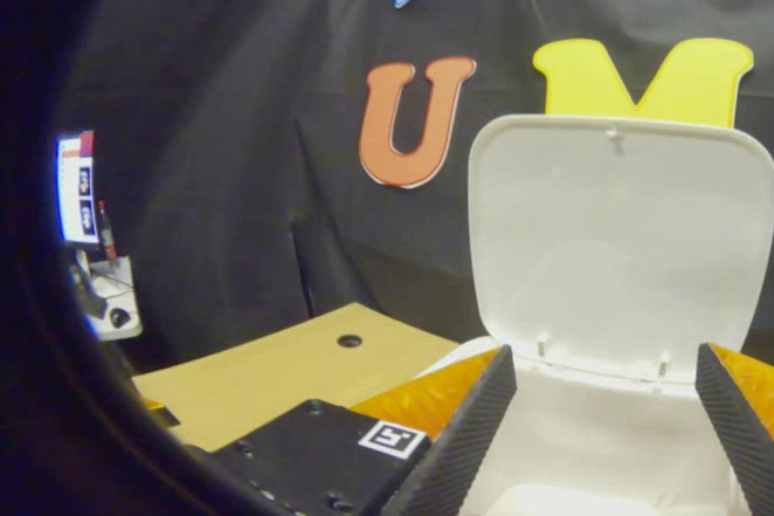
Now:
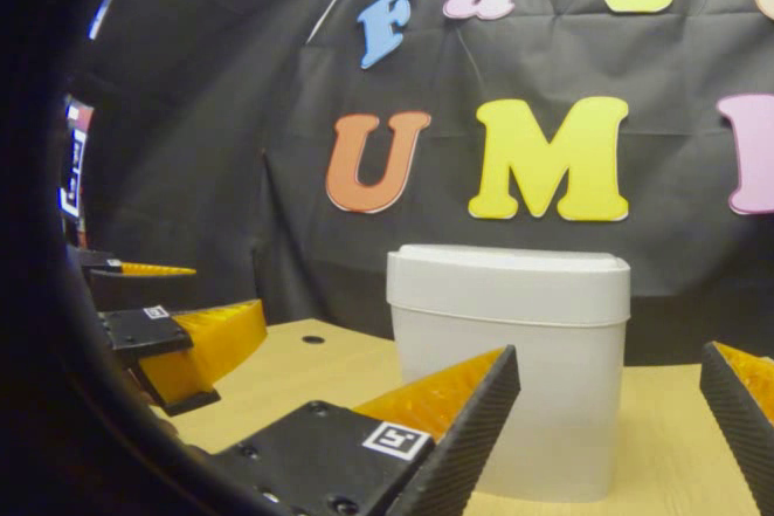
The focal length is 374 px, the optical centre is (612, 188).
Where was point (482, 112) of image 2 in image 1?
[541, 57]
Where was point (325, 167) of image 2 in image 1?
[357, 131]
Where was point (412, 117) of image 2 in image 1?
[453, 64]
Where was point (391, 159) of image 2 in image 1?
[429, 119]
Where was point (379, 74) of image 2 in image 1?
[415, 13]
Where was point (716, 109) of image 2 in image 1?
out of view
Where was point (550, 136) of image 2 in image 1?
[637, 93]
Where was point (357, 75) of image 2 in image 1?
[390, 17]
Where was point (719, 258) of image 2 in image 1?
out of view
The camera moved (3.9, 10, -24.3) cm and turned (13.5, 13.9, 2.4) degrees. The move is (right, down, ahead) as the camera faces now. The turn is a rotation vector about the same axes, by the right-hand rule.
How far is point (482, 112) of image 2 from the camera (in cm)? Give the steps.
In image 1: (541, 57)
Lens distortion: too large to triangulate
Estimated depth ≈ 82.6 cm
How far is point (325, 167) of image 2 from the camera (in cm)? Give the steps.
In image 1: (357, 131)
Lens distortion: too large to triangulate
Estimated depth ≈ 81.3 cm
